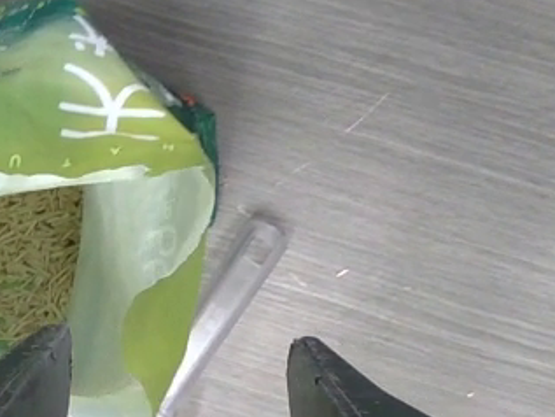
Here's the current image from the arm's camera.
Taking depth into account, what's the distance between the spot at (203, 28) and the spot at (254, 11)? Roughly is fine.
3 cm

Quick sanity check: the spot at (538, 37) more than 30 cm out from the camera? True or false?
true

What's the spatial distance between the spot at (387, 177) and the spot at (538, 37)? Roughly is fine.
10 cm

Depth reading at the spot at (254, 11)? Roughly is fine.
36 cm

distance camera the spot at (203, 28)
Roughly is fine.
36 cm

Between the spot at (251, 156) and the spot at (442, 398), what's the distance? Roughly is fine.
17 cm

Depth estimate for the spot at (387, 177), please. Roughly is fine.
37 cm

